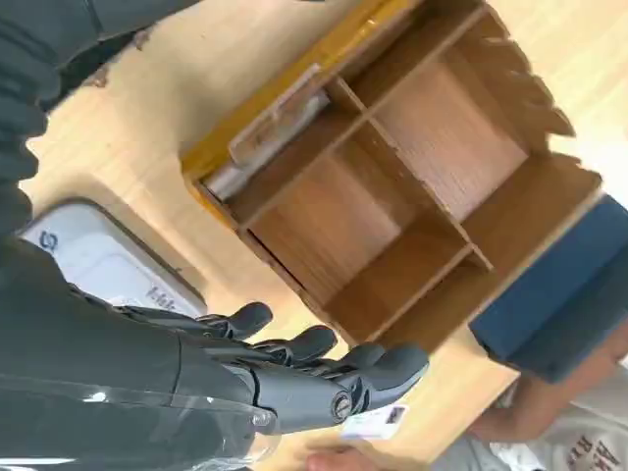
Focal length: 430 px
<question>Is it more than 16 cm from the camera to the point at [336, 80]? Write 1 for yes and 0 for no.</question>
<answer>1</answer>
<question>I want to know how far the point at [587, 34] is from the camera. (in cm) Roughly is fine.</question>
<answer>36 cm</answer>
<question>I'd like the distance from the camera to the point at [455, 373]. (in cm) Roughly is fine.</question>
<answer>51 cm</answer>
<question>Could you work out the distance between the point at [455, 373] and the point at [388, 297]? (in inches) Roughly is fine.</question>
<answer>12 in</answer>
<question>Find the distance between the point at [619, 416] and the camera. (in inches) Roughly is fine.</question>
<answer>23 in</answer>
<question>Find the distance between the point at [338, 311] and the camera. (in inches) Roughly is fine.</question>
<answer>11 in</answer>
